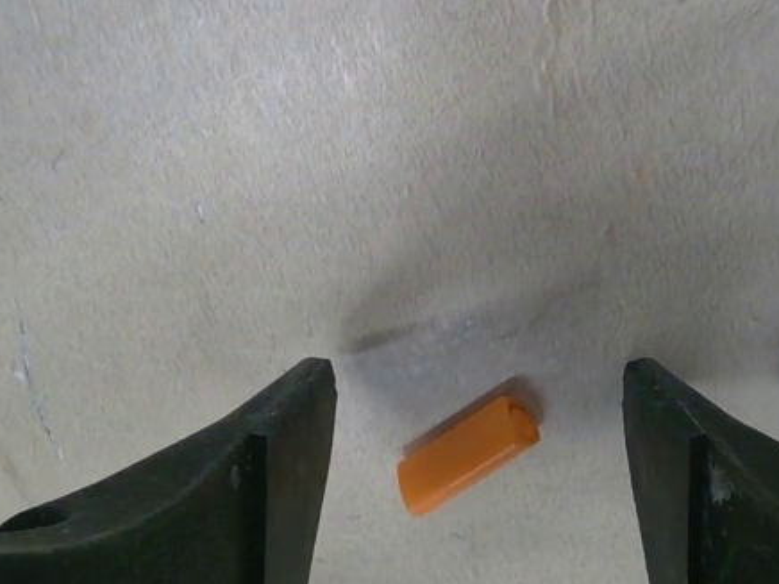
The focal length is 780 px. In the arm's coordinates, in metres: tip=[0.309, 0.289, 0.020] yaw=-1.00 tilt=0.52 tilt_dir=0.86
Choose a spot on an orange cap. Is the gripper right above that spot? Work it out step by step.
Orange cap: at (469, 452)
Where the gripper would land: (483, 361)
Offset right in the picture ~ -0.002 m
Offset up in the picture ~ -0.018 m
Picture right, in the arm's axes = (cos(yaw), sin(yaw)) = (cos(-1.00), sin(-1.00)) = (0.540, -0.841)
Picture up, in the arm's axes = (-sin(yaw), cos(yaw)) = (0.841, 0.540)
Move = offset right * picture right + offset up * picture up = -0.002 * (0.540, -0.841) + (-0.018) * (0.841, 0.540) = (-0.016, -0.008) m
New position = tip + move = (0.309, 0.289) + (-0.016, -0.008) = (0.293, 0.281) m
Length of the move = sqrt((-0.016)**2 + (-0.008)**2) = 0.018 m
Lined up (within 0.02 m)? 0.018 < 0.02, so yes
